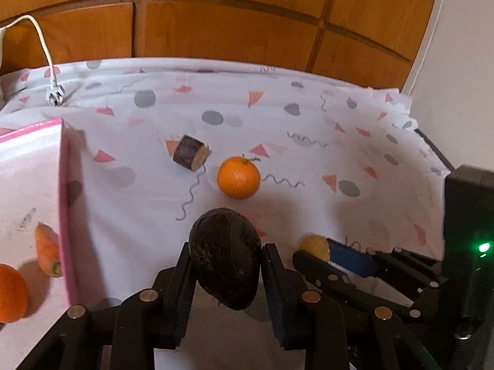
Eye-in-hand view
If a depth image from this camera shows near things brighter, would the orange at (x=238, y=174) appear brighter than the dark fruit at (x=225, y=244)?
no
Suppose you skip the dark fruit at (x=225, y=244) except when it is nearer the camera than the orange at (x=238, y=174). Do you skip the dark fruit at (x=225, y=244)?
no
